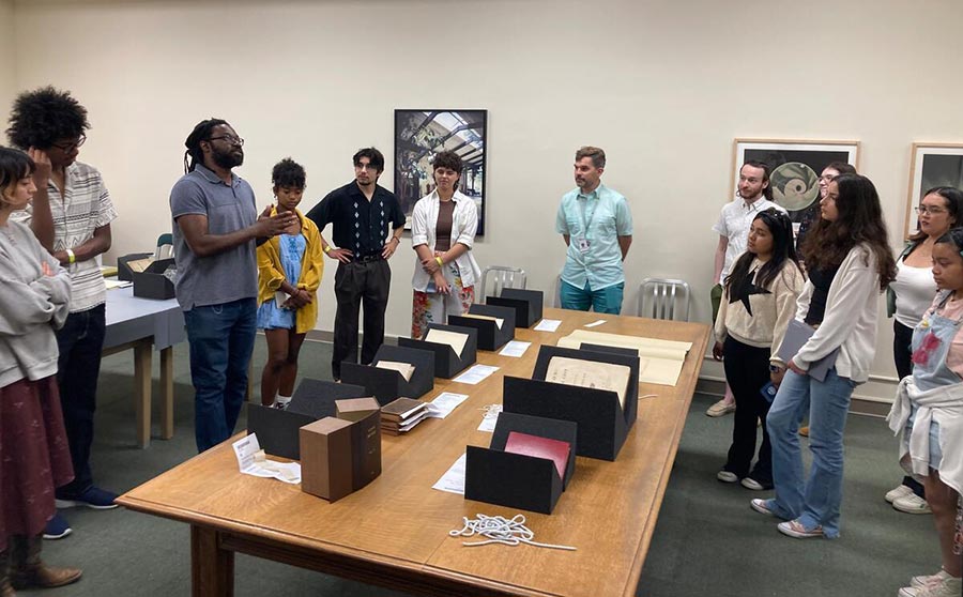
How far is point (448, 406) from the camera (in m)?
2.502
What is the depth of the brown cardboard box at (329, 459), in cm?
182.3
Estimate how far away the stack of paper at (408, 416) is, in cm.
227.9
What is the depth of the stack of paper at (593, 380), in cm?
236.9
